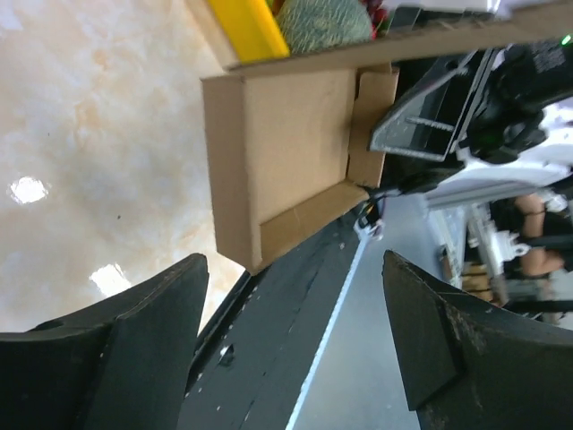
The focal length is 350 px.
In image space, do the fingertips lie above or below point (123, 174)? below
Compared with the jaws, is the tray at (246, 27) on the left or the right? left
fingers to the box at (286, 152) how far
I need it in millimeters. approximately 69 mm
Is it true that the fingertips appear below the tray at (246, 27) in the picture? yes
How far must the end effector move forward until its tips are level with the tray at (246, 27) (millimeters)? approximately 289 mm
